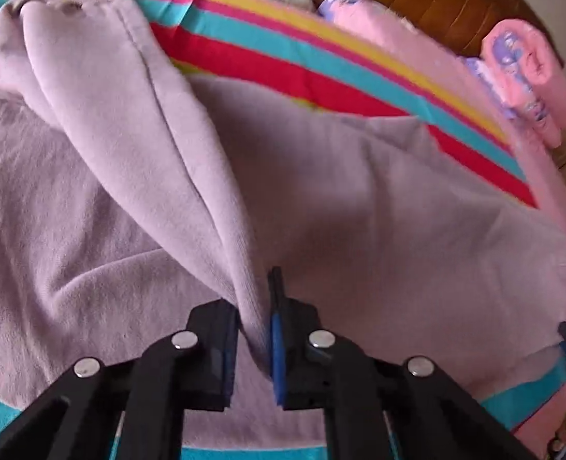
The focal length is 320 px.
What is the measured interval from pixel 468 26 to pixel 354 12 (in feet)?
2.501

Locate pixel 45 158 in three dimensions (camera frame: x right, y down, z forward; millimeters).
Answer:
(-139, -39, 147)

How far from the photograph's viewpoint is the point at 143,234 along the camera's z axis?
0.156 m

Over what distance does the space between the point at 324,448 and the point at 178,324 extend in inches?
4.33

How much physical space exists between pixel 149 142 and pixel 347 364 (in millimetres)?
126

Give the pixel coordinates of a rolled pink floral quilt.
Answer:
[532, 72]

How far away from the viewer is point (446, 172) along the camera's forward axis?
0.311 metres

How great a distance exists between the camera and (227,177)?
13.2 cm

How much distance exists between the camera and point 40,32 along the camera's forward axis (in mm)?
147

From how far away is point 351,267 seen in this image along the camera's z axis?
0.202m

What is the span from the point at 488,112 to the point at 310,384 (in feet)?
4.318

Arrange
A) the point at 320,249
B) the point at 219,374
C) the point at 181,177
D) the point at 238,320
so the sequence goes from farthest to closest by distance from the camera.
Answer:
1. the point at 320,249
2. the point at 181,177
3. the point at 238,320
4. the point at 219,374

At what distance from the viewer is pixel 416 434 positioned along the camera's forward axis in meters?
0.054

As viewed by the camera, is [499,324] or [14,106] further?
[499,324]

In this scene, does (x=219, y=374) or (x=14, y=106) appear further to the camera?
(x=14, y=106)

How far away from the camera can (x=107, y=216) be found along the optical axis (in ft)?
0.495

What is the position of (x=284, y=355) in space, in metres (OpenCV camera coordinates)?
(0.001, 0.032, 0.077)

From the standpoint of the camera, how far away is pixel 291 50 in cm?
32.9
